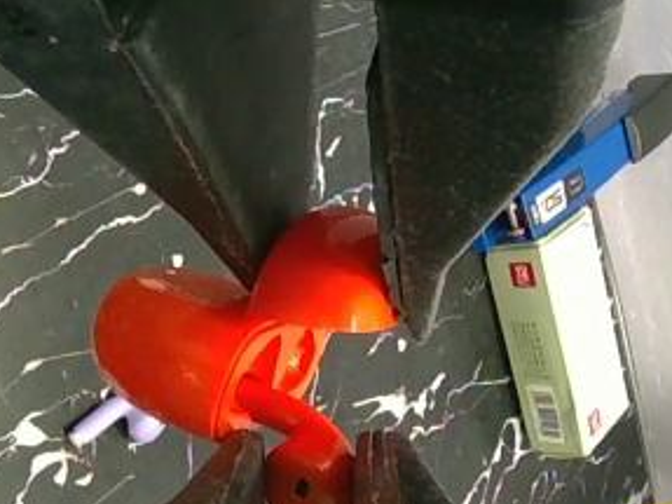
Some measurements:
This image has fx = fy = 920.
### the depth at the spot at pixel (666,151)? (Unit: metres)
0.535 m.

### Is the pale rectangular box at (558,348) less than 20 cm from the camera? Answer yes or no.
No.

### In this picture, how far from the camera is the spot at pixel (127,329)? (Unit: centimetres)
14.7 cm, roughly.

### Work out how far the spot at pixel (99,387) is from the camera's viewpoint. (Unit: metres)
Estimated at 0.280 m.

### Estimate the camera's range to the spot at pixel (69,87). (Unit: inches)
4.4 in from the camera.

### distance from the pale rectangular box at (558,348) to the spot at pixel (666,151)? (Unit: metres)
Approximately 0.169 m.

